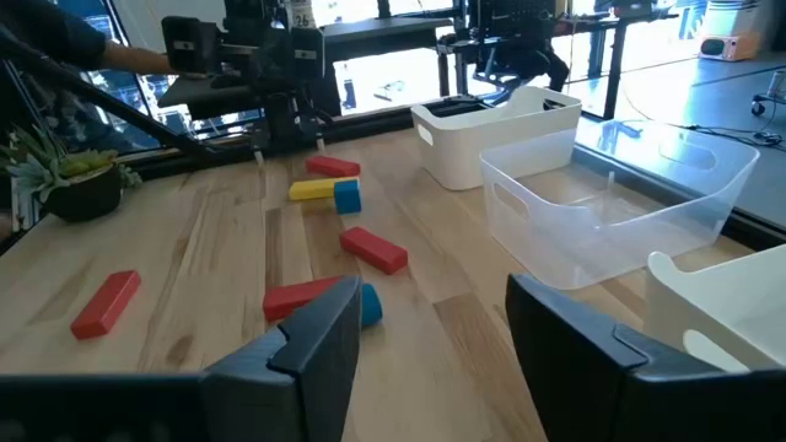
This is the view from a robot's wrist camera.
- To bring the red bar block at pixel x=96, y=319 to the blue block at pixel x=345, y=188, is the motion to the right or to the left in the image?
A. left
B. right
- B
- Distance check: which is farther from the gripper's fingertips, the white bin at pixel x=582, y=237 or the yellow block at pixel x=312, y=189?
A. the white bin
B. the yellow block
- B
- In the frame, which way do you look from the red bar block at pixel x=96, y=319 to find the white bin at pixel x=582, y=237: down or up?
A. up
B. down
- A
